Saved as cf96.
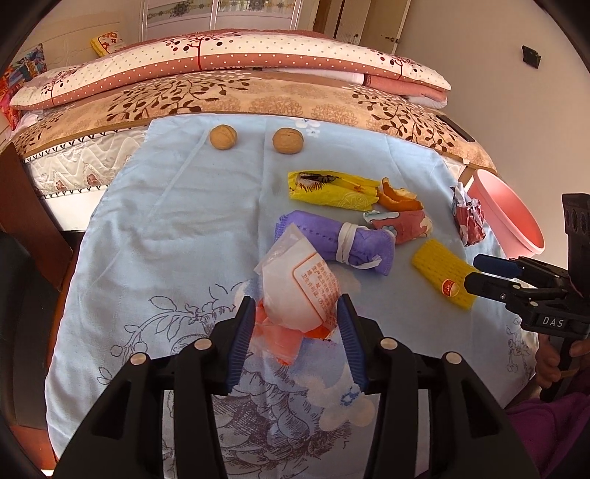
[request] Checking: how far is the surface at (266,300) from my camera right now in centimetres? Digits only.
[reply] 11.4
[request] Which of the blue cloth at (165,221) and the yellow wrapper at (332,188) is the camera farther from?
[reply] yellow wrapper
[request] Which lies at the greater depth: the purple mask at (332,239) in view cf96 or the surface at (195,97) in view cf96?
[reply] surface at (195,97) in view cf96
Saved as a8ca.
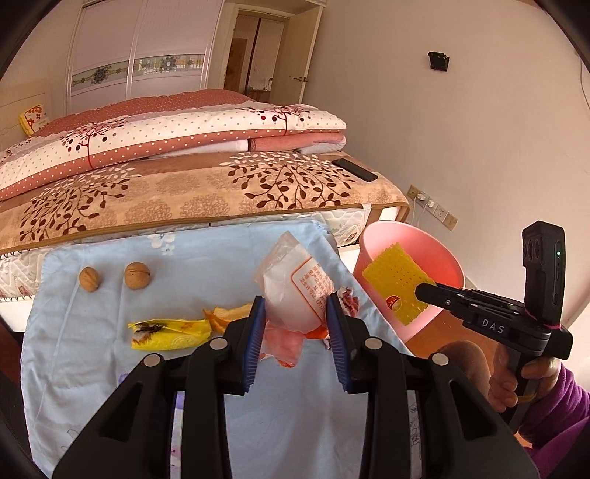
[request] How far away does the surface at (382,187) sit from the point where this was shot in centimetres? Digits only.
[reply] 66.8
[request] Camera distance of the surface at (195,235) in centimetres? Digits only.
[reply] 34.1
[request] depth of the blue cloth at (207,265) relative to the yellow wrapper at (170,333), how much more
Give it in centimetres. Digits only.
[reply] 11.5
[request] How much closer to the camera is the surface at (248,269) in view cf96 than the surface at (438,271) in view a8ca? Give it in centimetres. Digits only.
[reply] 24.9
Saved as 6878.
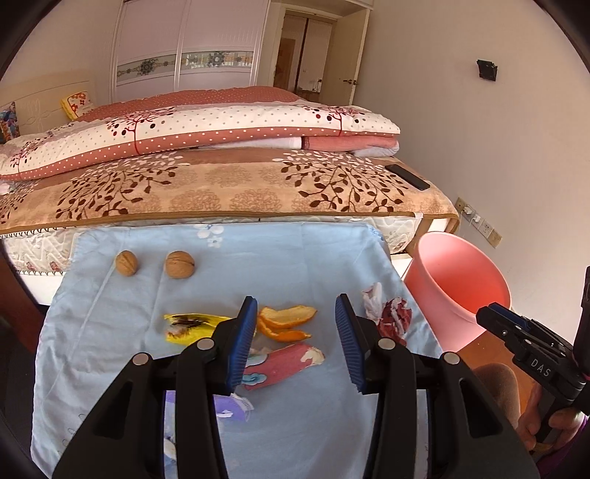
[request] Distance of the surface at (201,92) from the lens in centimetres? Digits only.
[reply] 122.2
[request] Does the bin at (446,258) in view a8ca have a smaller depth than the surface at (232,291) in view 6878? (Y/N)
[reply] N.
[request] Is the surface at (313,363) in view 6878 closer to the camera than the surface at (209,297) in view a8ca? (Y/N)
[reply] Y.
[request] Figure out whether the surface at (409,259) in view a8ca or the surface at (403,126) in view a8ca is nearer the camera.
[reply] surface at (409,259) in view a8ca
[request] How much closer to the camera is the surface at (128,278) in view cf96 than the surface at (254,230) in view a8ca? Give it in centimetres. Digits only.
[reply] 24.1
